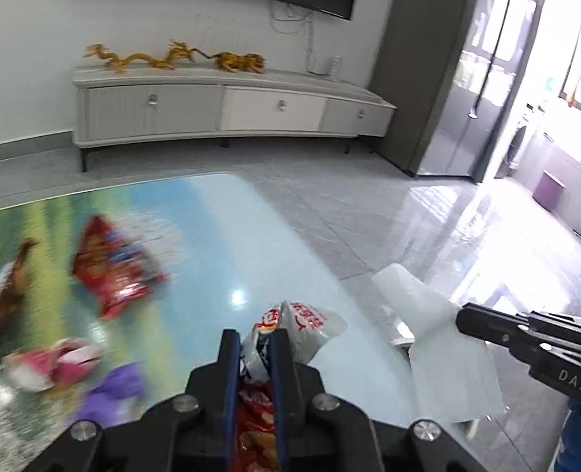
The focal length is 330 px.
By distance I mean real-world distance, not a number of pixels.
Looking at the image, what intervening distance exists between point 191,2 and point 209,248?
4.793 feet

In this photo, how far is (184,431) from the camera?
0.218 feet

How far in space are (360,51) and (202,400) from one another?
7.509ft

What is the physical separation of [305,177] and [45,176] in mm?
1214

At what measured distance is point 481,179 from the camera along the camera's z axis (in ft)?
8.136

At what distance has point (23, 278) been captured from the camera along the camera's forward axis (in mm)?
229

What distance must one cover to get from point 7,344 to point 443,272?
1.419 m

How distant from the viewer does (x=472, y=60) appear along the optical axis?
1.595 m

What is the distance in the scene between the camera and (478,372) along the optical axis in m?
0.183

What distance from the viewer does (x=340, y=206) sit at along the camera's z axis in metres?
1.482

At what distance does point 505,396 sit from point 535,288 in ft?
3.057

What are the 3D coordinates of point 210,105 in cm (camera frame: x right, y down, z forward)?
(-34.0, -58.1, 135.8)

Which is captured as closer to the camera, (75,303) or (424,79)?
(75,303)

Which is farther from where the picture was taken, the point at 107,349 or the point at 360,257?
the point at 360,257

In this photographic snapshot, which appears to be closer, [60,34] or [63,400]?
[63,400]

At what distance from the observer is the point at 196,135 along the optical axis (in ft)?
4.649

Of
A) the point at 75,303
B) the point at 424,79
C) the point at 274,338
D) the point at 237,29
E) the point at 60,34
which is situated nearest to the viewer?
the point at 274,338

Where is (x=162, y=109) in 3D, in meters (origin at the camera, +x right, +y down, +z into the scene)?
(-0.520, -0.535, 1.237)

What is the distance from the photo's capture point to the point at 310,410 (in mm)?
74

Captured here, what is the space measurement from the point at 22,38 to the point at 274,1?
1.244 meters

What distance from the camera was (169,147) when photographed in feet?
4.996

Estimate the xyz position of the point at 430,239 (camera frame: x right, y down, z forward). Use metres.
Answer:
(0.673, 0.011, 1.492)

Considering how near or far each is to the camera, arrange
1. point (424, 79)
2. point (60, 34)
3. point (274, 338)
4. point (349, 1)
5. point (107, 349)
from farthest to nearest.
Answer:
point (424, 79) > point (349, 1) > point (60, 34) > point (107, 349) > point (274, 338)
